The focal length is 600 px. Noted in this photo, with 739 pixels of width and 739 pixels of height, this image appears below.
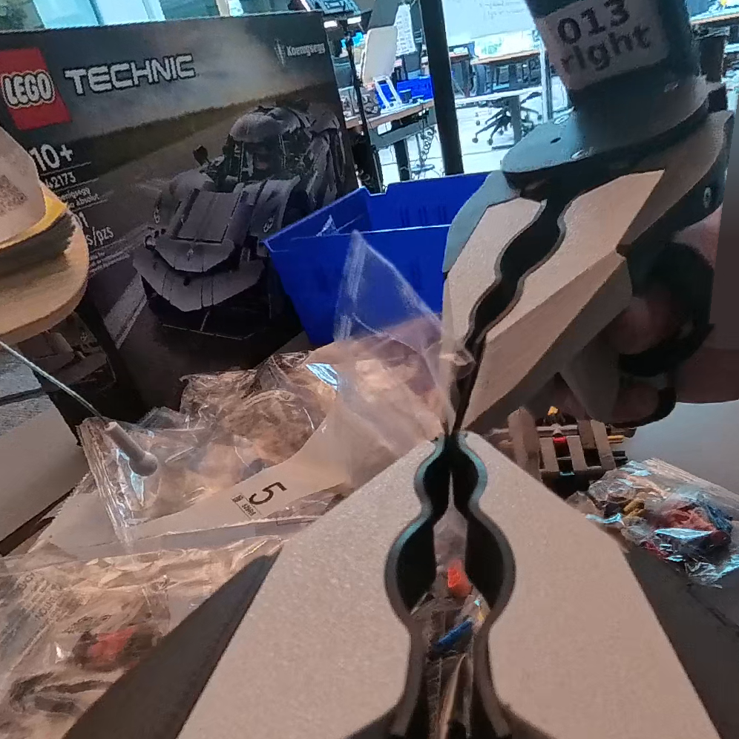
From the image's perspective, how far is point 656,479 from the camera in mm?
301

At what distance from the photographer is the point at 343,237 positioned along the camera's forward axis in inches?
21.43

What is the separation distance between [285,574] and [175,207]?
0.496 meters

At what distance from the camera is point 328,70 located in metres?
0.713

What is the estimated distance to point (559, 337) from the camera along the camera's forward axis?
0.514 ft

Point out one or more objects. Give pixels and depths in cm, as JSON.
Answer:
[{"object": "small bag", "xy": [682, 522], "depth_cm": 27.1}, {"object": "Lego box", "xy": [173, 176], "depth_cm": 54.2}]

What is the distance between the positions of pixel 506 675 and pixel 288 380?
0.408m

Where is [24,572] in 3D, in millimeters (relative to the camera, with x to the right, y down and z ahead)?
(-174, 108, 319)

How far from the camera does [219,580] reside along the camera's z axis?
0.870 ft

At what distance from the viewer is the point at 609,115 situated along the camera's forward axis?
0.223m

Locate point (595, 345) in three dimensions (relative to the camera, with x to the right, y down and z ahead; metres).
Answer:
(0.071, -0.006, 0.182)

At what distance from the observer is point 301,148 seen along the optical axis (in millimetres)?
677

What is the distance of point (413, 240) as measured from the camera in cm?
51.7
